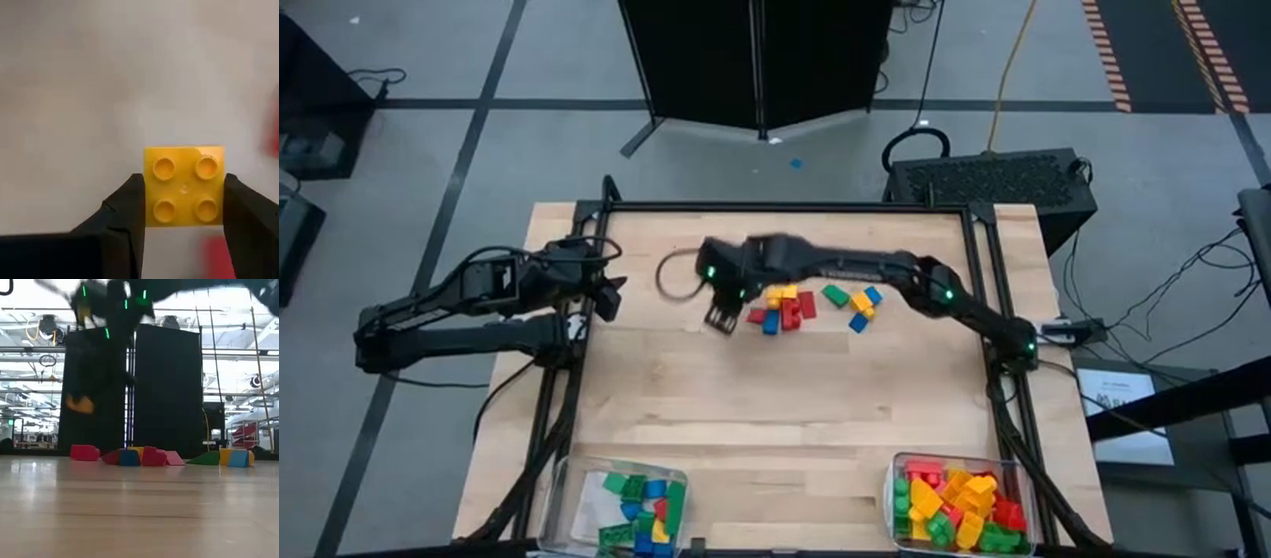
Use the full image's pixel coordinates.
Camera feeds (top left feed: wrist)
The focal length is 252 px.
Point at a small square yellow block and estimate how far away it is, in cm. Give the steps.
Pixel: (185, 186)
Edge pixels: (183, 146), (185, 226)
Size in pixels = sqrt((185 - 183)^2 + (226 - 146)^2) = 80 px
Physical size: about 3.1 cm
Distance = focal length * physical size / size in pixels = 252 * 3.1 / 80 = 9.8 cm
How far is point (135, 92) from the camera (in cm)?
23.0
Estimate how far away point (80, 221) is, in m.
0.217
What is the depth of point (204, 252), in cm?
20.6
